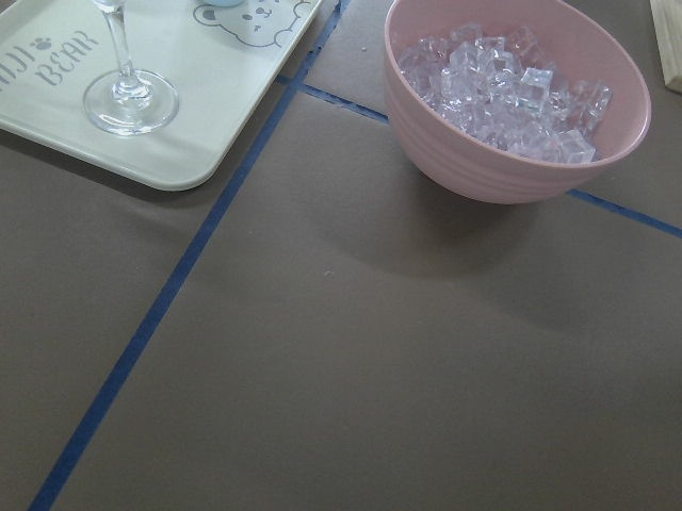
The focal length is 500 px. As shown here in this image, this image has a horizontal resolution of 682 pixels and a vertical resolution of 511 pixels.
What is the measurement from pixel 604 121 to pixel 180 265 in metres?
0.334

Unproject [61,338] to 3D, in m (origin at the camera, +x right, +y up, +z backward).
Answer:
(-0.166, -0.047, -0.294)

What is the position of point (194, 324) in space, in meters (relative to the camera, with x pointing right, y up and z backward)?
(-0.093, -0.041, -0.312)

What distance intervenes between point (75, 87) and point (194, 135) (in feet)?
0.338

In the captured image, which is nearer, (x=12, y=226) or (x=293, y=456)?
(x=293, y=456)

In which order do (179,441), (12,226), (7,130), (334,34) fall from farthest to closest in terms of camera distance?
(334,34) → (7,130) → (12,226) → (179,441)

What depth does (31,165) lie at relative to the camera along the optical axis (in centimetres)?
34.9

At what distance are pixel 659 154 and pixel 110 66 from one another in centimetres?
50.6

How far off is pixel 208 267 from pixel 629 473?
0.303m

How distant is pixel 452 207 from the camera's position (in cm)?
39.8

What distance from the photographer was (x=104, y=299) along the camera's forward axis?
0.310m

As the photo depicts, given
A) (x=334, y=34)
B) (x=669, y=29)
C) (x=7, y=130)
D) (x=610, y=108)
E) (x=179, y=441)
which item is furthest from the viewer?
(x=669, y=29)

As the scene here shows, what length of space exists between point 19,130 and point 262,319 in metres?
0.223

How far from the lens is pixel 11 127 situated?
35.2cm

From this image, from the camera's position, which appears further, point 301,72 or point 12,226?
point 301,72

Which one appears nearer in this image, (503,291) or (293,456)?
(293,456)

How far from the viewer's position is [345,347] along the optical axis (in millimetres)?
322

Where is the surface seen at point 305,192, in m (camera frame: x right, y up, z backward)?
(-0.028, 0.051, -0.380)

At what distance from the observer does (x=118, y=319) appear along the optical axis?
1.000ft

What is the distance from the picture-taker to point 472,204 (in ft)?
1.320

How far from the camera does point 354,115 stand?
0.430m

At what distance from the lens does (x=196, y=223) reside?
13.73 inches

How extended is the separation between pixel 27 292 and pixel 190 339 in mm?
104
